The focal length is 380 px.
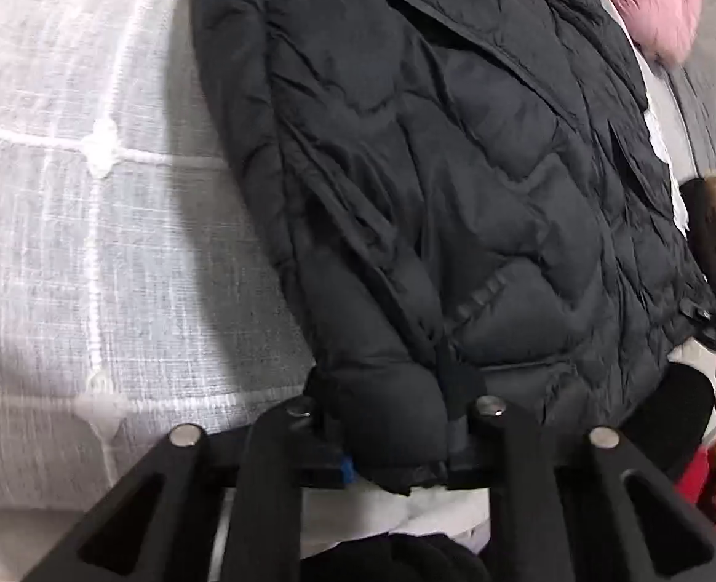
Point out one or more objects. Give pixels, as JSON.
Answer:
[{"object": "large black quilted puffer jacket", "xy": [446, 149]}, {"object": "grey bed cover", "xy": [40, 198]}]

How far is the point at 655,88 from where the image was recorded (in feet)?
2.15

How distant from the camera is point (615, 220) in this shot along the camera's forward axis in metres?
0.21

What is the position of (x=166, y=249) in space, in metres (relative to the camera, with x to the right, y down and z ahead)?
(-0.050, -0.009, 0.090)

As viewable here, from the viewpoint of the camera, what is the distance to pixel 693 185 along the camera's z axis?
1.694 ft

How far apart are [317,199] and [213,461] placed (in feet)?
0.21

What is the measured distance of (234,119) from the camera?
86 mm

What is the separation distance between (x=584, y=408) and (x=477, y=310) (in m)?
0.09

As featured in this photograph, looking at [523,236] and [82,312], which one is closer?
[82,312]

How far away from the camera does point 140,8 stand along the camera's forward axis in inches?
3.19

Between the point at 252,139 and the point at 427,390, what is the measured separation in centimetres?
7.3

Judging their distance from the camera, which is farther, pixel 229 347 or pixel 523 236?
pixel 523 236

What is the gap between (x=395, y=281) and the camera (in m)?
0.09

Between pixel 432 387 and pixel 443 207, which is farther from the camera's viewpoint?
pixel 443 207

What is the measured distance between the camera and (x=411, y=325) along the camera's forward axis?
3.46 inches

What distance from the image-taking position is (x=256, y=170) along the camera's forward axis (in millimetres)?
87

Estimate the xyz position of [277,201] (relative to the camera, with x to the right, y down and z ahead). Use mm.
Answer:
(-19, -21, 88)

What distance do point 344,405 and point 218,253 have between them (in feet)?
0.17
